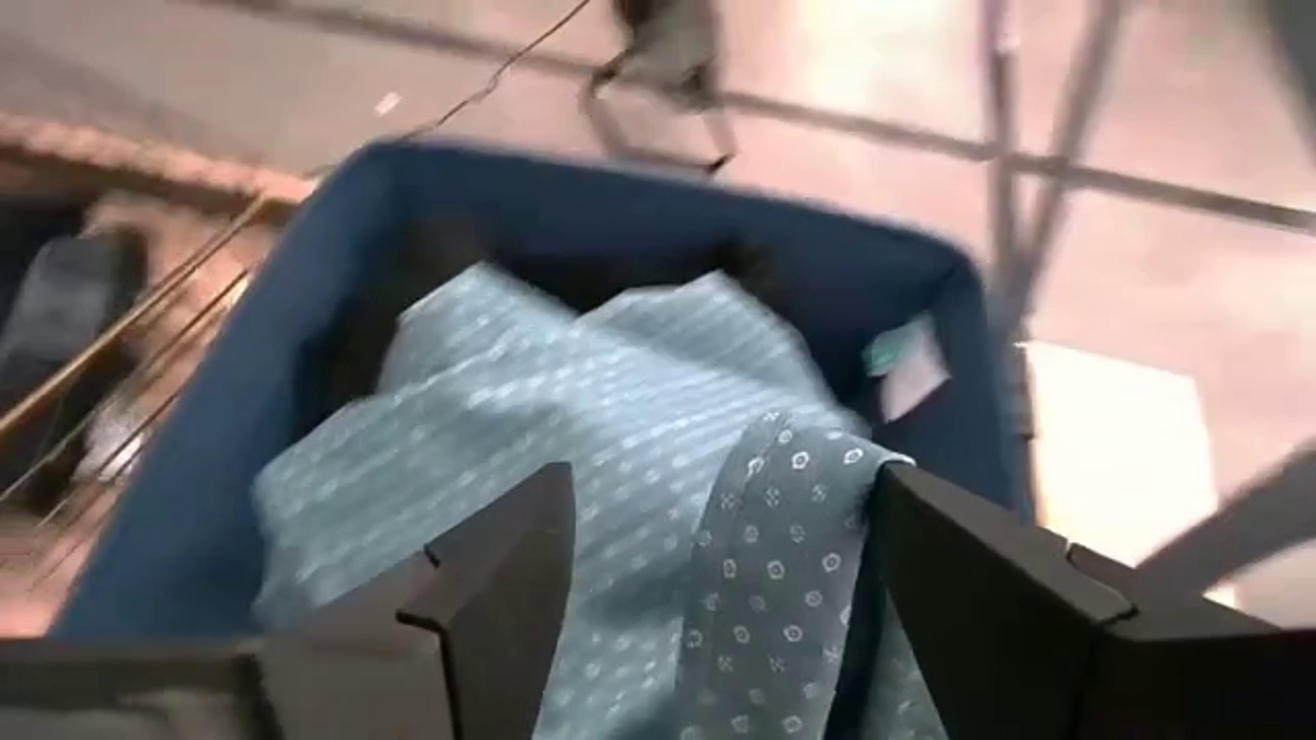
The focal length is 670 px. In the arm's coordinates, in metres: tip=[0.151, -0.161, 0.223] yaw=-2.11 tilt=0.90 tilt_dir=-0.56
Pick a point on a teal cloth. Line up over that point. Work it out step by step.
Teal cloth: at (597, 442)
Spot straight below the gripper: (736, 487)
Offset right in the image ≈ -0.030 m
Offset up in the image ≈ 0.044 m
Image right, in the arm's axes = (cos(yaw), sin(yaw)) = (cos(-2.11), sin(-2.11)) = (-0.513, -0.858)
Image up, in the arm's axes = (-sin(yaw), cos(yaw)) = (0.858, -0.513)
Move = offset right * image right + offset up * image up = -0.030 * (-0.513, -0.858) + 0.044 * (0.858, -0.513) = (0.053, 0.003) m
Goal = tip + move = (0.151, -0.161) + (0.053, 0.003) = (0.204, -0.158) m
Length of the move = sqrt(0.053^2 + 0.003^2) = 0.053 m
Lined up before moving (within 0.02 m)? 0.053 >= 0.02, so no
